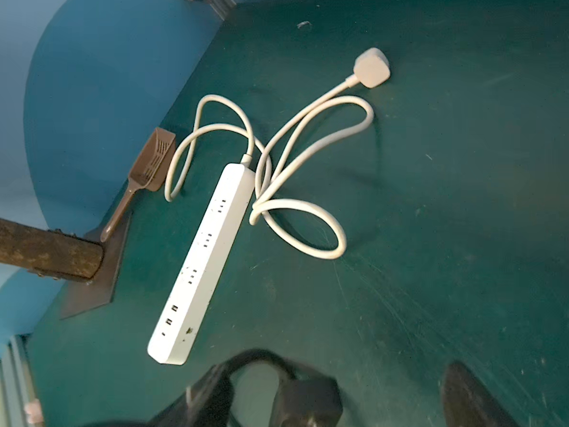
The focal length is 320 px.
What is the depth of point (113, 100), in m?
0.606
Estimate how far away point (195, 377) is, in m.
0.345
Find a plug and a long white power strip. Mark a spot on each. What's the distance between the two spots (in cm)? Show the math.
Plug: at (372, 67), depth ≈ 35.8 cm
Long white power strip: at (199, 273), depth ≈ 37.2 cm
Difference in the image plane ≈ 29.2 cm
Depth difference = 37.2 - 35.8 = 1.4 cm
Total distance = sqrt(difference in the image plane^2 + depth difference^2) = sqrt(29.2^2 + 1.4^2) = 29.2 cm
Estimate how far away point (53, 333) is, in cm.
53.1
